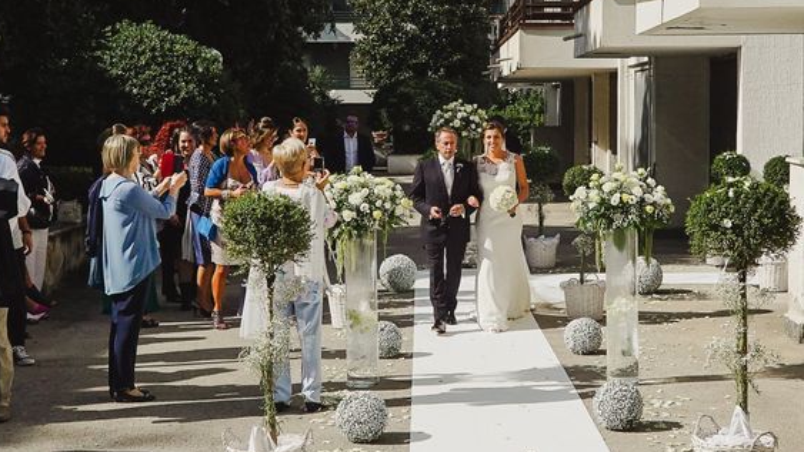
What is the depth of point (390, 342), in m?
11.398
